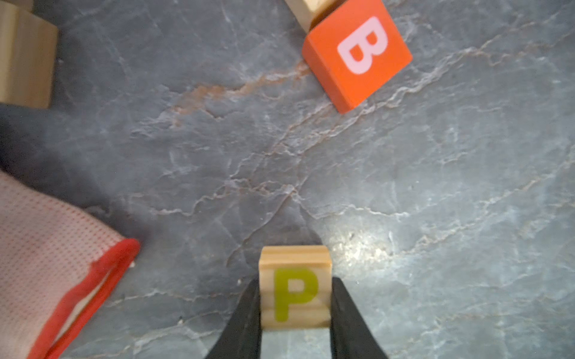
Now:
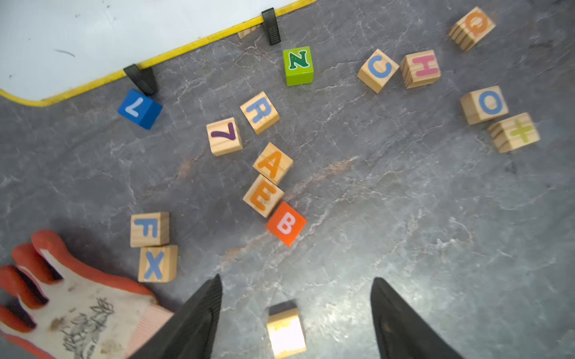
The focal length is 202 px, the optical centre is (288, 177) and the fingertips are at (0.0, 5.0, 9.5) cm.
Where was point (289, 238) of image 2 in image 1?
[359, 88]
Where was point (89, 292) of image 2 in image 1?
out of view
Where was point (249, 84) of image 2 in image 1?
out of view
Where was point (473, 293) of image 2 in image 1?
out of view
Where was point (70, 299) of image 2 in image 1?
out of view
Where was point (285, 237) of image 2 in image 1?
[351, 81]
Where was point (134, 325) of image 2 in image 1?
out of view
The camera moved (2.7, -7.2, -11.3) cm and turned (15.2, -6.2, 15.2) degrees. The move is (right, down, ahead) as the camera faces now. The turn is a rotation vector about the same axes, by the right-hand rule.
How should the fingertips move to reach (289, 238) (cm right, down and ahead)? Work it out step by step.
Same point in image 1: (359, 88)
Lens distortion: small
Corrected for the turn = (359, 88) rotated by (-15.2, 6.2, -15.2) degrees = (359, 127)
Shift in y = 127 − 238 = -111 px
Pixels from centre = 127 − 177 = -50 px
Depth = (focal length × move down − pixels from centre × move ahead) ÷ shift = (202 × (-7.2) − (-50) × (-11.3)) ÷ (-111) = (-1454.4 − 565) ÷ (-111) = -2019.4 ÷ (-111) = 18.2 cm
Right of the camera ≈ 0.1 cm
Down from the camera ≈ 5.2 cm
Offset = (right, down, depth) − fingertips = (0.1, 5.2, 18.2) − (0.0, 5.0, 9.5) = (0.1, 0.2, 8.7) cm
Would the fingertips close on that exact spot? no
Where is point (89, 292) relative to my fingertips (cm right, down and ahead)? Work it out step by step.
Same point in image 1: out of view, so can't triangulate
Depth ≈ 18.3 cm
Right of the camera ≈ -18.1 cm
Down from the camera ≈ 9.8 cm
Offset = (right, down, depth) − fingertips = (-18.1, 9.8, 18.3) − (0.0, 5.0, 9.5) = (-18.1, 4.8, 8.8) cm
Would the fingertips close on that exact spot? no
